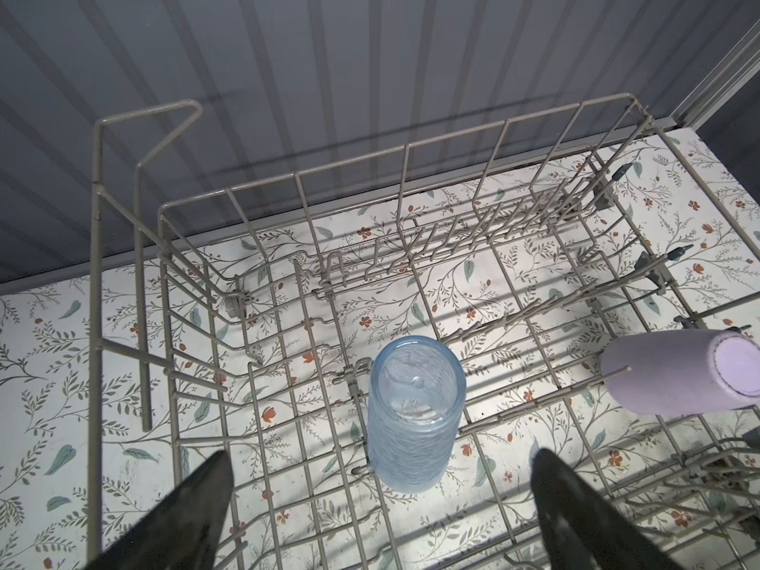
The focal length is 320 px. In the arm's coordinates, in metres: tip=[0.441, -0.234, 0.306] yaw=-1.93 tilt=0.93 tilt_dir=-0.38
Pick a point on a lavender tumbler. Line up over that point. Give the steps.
Lavender tumbler: pixel (696, 371)
Going straight down, the gripper lands at: (376, 458)
Gap right in the picture: about 0.260 m
Gap up in the picture: about 0.058 m
Picture right, in the arm's axes = (cos(yaw), sin(yaw)) = (cos(-1.93), sin(-1.93)) = (-0.352, -0.936)
Picture up, in the arm's axes = (-sin(yaw), cos(yaw)) = (0.936, -0.352)
Move = gap right * picture right + gap up * picture up = 0.260 * (-0.352, -0.936) + 0.058 * (0.936, -0.352) = (-0.037, -0.264) m
New position = tip + move = (0.441, -0.234) + (-0.037, -0.264) = (0.404, -0.498) m
Distance to move = sqrt((-0.037)^2 + (-0.264)^2) = 0.267 m
Lined up before moving (within 0.02 m)? 0.267 >= 0.02, so no
